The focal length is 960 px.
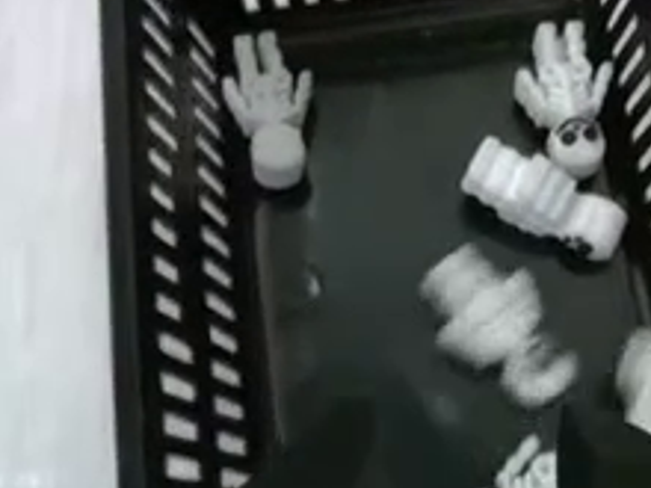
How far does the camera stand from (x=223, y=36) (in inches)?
8.77

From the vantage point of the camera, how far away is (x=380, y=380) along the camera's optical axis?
0.20 m

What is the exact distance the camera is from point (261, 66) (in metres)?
0.22

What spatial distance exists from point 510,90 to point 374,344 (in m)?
0.07

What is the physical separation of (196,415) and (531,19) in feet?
0.39

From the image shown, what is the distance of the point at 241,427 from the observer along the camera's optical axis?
18.8 centimetres

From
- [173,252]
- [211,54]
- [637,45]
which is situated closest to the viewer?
[173,252]

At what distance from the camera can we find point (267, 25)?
227 mm

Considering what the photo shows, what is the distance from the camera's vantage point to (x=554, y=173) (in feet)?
0.64

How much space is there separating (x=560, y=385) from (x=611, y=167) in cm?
5.1

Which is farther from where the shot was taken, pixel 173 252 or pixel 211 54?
pixel 211 54

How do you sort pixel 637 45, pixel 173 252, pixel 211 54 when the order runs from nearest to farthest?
1. pixel 173 252
2. pixel 637 45
3. pixel 211 54

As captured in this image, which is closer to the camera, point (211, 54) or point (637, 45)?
point (637, 45)

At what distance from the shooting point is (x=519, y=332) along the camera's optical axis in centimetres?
19.3

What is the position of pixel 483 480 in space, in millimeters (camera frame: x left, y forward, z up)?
(-32, 189, -47)

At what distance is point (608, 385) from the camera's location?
19.2 cm

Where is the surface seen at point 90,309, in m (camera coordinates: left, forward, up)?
(0.052, 0.216, -0.015)

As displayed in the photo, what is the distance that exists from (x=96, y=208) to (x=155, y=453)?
8.7 centimetres

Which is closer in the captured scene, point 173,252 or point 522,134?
point 173,252

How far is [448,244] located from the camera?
0.677 feet

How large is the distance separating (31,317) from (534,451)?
0.11 m

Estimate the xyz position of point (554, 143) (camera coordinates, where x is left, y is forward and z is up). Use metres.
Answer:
(-0.049, 0.202, 0.021)

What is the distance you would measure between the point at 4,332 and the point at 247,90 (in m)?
0.08
